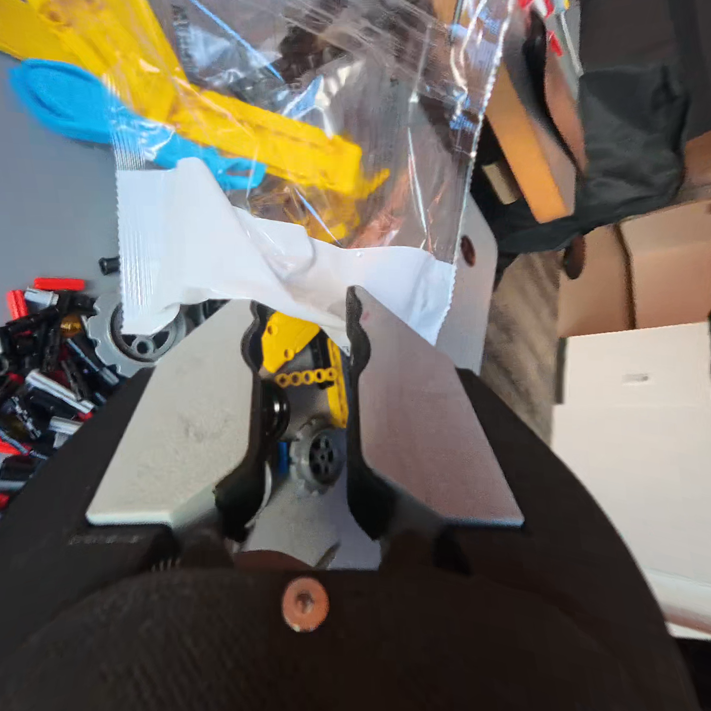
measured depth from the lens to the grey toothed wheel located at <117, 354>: 0.142 metres
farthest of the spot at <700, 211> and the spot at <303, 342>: the spot at <700, 211>
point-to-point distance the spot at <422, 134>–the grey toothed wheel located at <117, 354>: 0.148 metres
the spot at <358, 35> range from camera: 0.136 metres
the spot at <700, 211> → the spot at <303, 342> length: 6.952 metres
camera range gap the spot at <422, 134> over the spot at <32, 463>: 0.033 metres
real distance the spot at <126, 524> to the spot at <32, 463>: 0.097 metres
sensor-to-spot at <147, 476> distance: 0.067 metres
